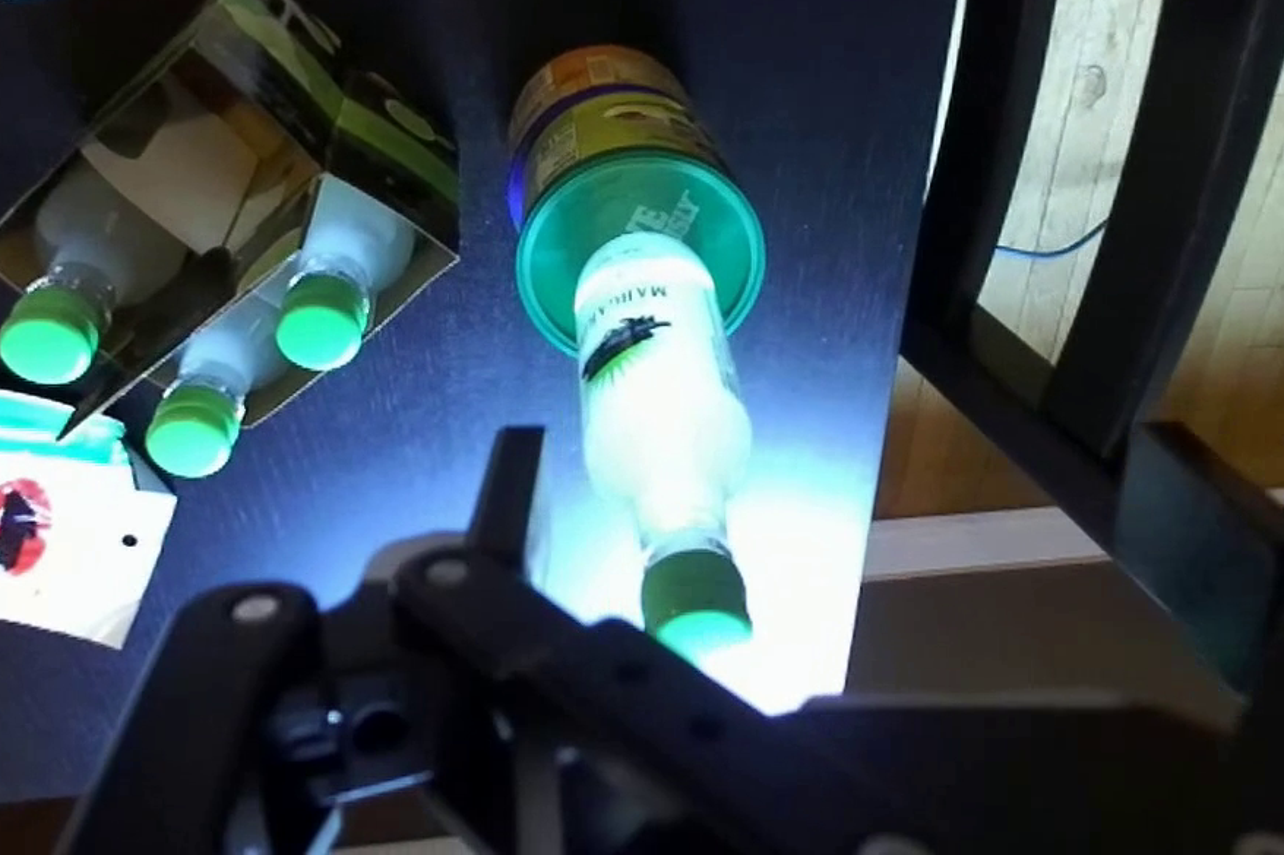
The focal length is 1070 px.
The green cap at 323,309 is the target. Which way does the bottle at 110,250 have to move in the image to reach it, right or left?
[A] left
[B] right

[B] right

In the robot's view, is the green cap at 323,309 narrower than 0.056 metres?
[A] No
[B] Yes

[B] Yes

